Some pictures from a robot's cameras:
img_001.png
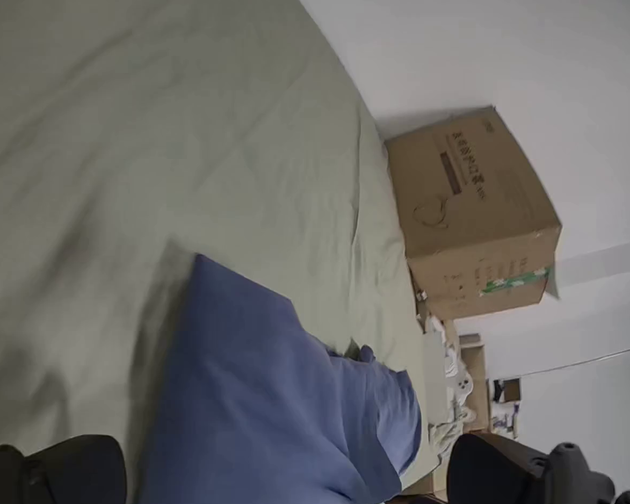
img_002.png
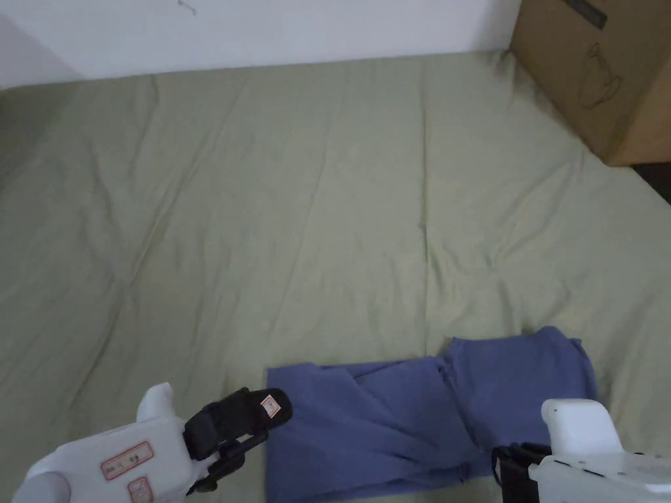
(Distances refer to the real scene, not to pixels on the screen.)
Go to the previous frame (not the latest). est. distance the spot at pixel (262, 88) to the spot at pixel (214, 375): 12 in
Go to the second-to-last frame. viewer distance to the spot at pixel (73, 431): 3 in
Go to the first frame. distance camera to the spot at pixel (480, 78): 37 in
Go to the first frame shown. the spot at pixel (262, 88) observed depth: 13 in
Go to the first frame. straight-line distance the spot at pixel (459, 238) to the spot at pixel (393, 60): 26 in
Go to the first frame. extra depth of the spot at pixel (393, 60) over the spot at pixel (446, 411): 7 in
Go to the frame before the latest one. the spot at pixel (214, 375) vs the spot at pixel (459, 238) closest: the spot at pixel (214, 375)
